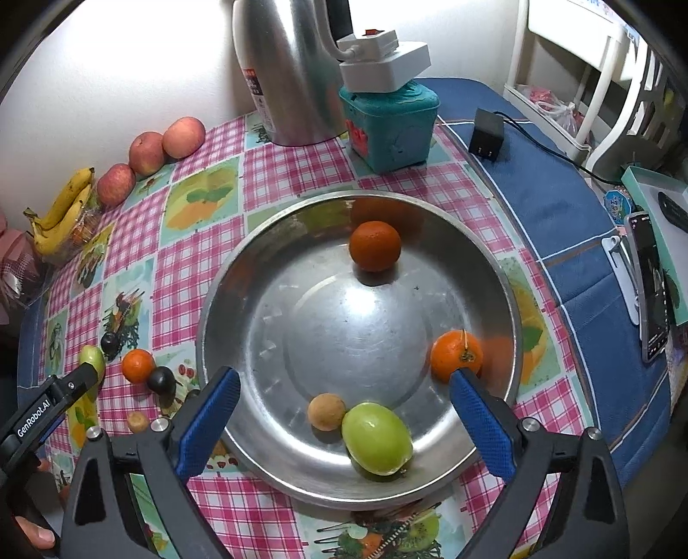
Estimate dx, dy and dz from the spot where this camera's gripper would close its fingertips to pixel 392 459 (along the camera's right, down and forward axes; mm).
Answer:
(28, 60, 3)

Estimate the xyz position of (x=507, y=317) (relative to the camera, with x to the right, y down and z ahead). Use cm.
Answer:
(11.5, 1.5, 16.0)

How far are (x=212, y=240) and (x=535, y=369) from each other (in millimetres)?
331

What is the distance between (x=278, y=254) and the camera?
219 mm

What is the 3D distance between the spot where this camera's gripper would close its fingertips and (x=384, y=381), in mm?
67

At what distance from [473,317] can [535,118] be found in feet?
1.50

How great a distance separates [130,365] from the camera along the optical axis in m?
0.18

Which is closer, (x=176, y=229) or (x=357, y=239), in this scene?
(x=357, y=239)

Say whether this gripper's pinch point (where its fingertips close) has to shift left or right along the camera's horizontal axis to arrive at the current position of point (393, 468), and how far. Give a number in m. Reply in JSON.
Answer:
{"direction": "right", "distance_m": 0.029}

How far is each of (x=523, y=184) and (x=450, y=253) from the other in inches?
6.45

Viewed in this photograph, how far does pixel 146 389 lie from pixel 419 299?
275mm

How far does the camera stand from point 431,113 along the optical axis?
192 millimetres

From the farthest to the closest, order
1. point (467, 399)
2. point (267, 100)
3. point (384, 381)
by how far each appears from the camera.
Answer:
point (267, 100) > point (384, 381) > point (467, 399)

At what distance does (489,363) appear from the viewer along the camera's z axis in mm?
164

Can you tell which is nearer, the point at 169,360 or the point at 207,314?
the point at 207,314

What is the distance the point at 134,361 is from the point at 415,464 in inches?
9.76

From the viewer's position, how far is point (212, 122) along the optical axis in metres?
0.35

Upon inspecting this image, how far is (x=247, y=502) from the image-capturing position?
0.15 metres

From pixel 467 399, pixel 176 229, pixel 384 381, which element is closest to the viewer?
pixel 467 399

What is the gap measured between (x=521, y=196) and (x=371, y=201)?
0.592 feet

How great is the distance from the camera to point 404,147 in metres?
0.23

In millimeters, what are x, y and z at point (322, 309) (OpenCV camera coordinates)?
(-17, 11, 210)

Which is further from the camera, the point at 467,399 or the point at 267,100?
the point at 267,100

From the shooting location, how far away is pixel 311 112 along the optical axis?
25.3cm

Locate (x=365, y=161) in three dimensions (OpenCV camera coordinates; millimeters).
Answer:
(25, -145, 260)

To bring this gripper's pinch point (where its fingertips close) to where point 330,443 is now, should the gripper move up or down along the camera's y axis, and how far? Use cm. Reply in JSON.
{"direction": "down", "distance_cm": 7.1}

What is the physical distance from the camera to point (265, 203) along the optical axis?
260mm
